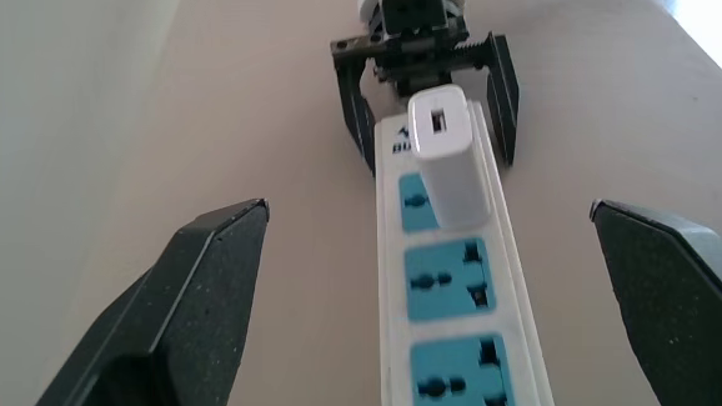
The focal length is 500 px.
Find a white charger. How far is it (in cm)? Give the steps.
Pixel: (439, 118)
Opposite edges: (431, 88), (463, 227)
Apparent span = sqrt((463 - 431)^2 + (227 - 88)^2) = 143 px
Physical span ≈ 5.9 cm
Distance from the camera = focal length * physical span / apparent span = 500 * 5.9 / 143 = 20.6 cm
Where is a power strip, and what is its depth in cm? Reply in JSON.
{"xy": [466, 395], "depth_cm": 16.3}
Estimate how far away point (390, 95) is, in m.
0.329
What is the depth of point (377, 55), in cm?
28.0
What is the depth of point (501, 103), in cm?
26.7
